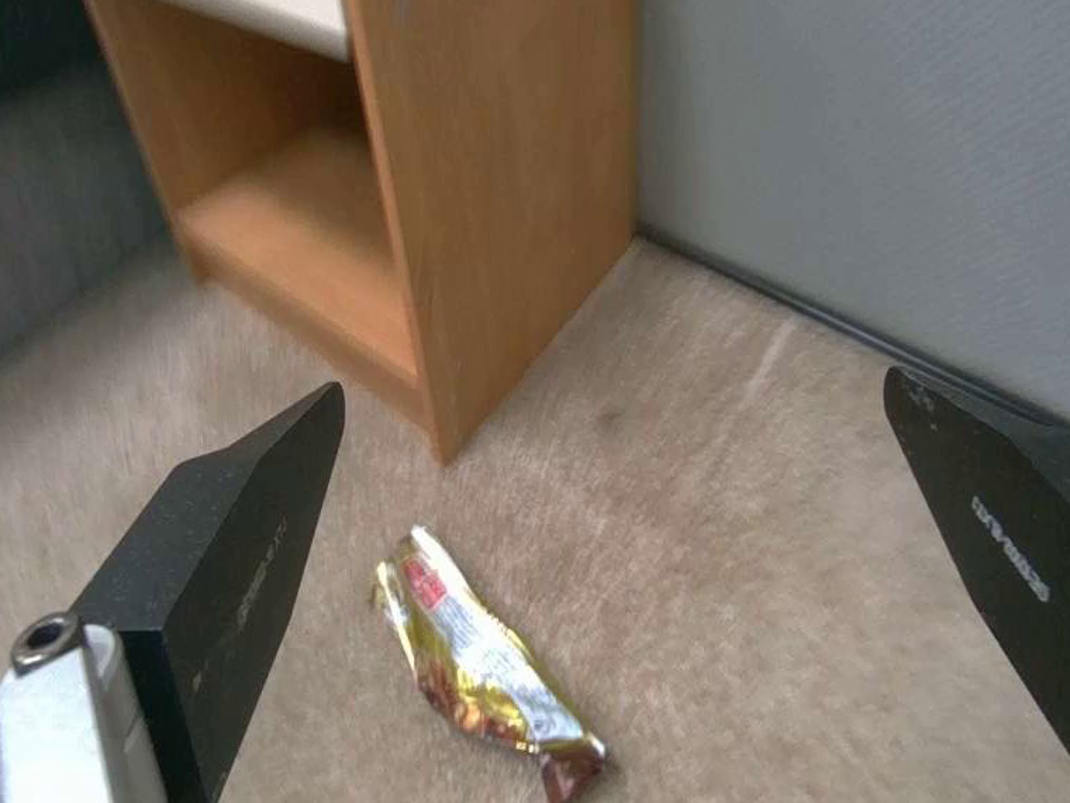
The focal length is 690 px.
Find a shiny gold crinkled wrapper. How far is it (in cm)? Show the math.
Pixel: (487, 665)
Opposite edges: (383, 562), (581, 794)
Size in the image = sqrt((581 - 383)^2 + (794 - 562)^2) = 305 px
True size ≈ 21.0 cm
Distance from the camera = focal length * true size / size in the image = 690 * 21.0 / 305 = 47.5 cm
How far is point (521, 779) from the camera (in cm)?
45.6
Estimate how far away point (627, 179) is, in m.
0.76
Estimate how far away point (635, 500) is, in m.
0.59
